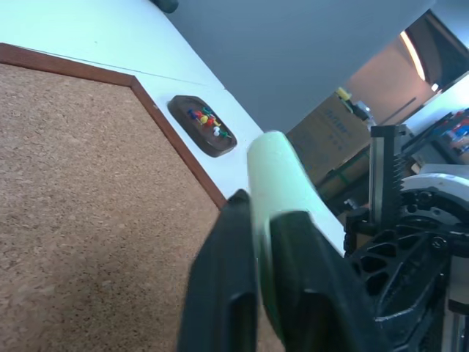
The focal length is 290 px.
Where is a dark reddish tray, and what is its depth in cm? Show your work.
Location: (186, 108)
Endpoints: (178, 95), (226, 152)
Size in the image = √((226 − 178)² + (152 − 95)²) = 75 px
Physical size ≈ 9.2 cm
Depth = focal length × physical size ÷ size in the image = 290 × 9.2 ÷ 75 = 35.6 cm
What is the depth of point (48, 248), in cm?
12.8
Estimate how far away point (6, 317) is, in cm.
10.2
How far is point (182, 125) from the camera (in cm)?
33.8
